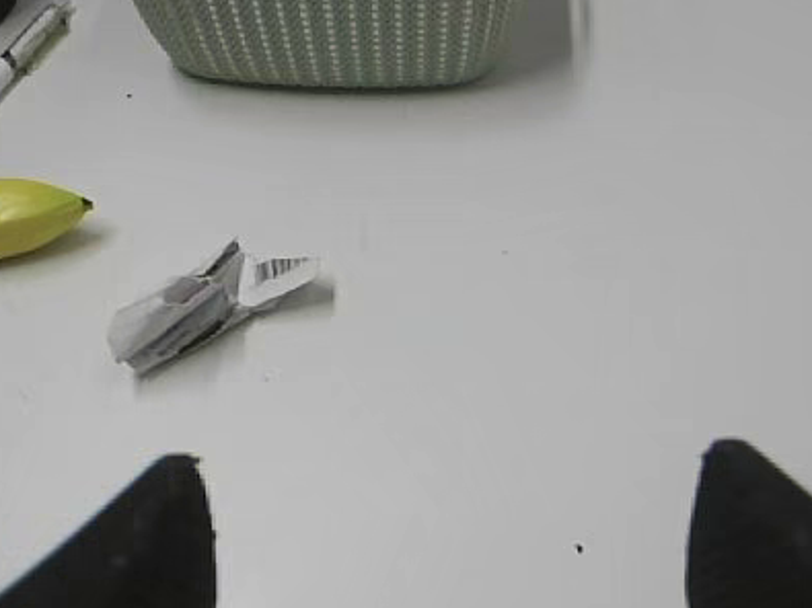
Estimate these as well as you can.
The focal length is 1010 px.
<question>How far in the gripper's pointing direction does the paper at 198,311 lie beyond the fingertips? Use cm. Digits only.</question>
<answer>26.5</answer>
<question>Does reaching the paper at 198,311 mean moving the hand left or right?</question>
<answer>left</answer>
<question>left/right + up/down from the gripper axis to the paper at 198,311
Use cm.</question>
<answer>left by 9.7 / down by 9.1</answer>
